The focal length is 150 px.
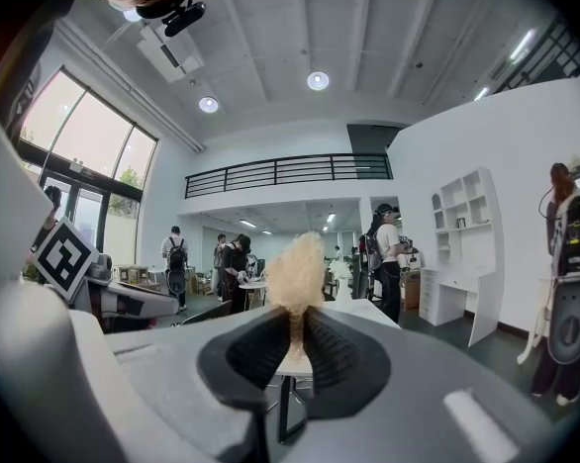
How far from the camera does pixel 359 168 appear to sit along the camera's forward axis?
3752 millimetres

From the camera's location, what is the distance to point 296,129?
13.529 ft

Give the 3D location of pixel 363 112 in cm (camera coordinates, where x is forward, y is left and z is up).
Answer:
(350.7, -219.6, 364.3)

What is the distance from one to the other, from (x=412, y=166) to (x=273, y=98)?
4541mm

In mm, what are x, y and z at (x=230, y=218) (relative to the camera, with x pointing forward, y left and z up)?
(5476, 2282, 509)

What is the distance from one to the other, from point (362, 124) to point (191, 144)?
18.875ft

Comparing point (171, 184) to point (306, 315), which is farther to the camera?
point (171, 184)

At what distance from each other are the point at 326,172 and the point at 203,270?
208.86 inches

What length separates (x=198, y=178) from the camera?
4365mm

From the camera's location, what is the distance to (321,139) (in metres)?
3.979

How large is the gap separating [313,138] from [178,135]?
4347 millimetres

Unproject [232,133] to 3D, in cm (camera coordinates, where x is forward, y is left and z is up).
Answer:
(428.2, 194.7, 326.4)

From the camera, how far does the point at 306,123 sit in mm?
4108

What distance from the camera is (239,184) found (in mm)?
4118

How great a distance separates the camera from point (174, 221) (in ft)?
12.926

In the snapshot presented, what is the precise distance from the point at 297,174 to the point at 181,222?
3878 millimetres

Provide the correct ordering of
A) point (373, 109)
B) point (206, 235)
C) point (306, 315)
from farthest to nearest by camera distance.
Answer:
point (206, 235) > point (373, 109) > point (306, 315)

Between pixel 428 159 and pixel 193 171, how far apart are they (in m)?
6.356

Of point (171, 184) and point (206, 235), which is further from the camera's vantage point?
point (206, 235)

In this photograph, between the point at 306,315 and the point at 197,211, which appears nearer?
the point at 306,315

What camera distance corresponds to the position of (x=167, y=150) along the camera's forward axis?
11.649 ft

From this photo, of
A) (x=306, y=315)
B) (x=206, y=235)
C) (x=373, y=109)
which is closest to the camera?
(x=306, y=315)

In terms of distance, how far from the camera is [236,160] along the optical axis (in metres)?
4.250
